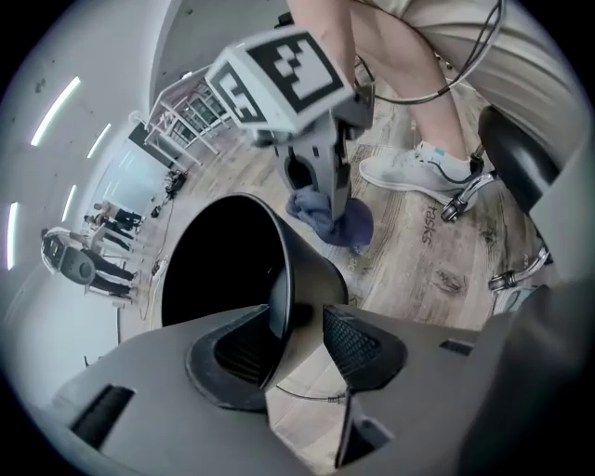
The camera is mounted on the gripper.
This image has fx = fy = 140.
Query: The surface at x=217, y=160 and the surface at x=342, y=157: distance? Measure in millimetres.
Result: 1358 millimetres
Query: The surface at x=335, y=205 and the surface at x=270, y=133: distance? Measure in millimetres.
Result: 95 millimetres
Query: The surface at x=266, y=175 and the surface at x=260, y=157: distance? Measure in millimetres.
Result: 196 millimetres
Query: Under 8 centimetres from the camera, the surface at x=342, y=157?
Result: no
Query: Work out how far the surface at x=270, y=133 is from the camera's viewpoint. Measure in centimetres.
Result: 11.0 centimetres
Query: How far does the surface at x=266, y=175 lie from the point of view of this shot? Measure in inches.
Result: 23.4 inches
